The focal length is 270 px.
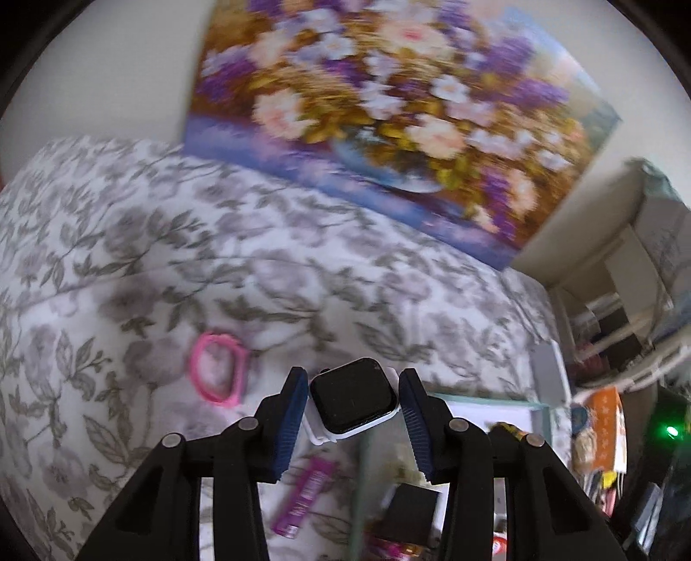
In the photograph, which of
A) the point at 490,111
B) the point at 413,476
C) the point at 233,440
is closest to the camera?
the point at 233,440

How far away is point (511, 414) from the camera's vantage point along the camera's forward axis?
0.292 m

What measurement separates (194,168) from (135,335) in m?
0.255

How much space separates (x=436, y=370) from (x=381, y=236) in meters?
0.192

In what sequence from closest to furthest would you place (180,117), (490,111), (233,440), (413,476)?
1. (233,440)
2. (413,476)
3. (490,111)
4. (180,117)

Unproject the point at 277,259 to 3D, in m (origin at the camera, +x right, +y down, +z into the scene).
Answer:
(-0.079, -0.048, 0.278)

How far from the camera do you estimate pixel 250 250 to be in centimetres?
27.0

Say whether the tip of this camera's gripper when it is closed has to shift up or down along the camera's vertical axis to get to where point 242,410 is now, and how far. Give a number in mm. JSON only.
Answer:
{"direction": "down", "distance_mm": 55}

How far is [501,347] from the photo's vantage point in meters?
0.344

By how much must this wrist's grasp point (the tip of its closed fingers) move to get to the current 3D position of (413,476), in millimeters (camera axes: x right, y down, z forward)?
(55, 116, 60)

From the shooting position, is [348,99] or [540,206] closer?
[348,99]

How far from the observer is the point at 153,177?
0.268m

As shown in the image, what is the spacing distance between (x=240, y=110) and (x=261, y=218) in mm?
166

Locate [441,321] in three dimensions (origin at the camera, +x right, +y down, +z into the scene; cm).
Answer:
(11.6, 2.3, 32.2)

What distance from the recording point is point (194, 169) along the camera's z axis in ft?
0.983

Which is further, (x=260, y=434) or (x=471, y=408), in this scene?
(x=471, y=408)

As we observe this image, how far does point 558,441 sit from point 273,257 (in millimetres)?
532

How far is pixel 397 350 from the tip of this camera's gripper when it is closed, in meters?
0.158

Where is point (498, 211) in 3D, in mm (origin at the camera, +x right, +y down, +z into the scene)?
(232, -144, 351)

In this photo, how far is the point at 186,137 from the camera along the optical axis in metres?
0.288

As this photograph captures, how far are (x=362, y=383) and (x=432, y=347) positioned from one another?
0.207 meters

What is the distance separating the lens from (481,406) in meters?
0.269

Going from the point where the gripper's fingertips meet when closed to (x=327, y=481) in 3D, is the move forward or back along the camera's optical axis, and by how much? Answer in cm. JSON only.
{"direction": "forward", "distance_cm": 6.1}

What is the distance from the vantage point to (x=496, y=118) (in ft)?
0.800

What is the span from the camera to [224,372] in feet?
0.675

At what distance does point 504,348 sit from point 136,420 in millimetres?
457

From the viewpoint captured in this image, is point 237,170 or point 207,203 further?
point 237,170
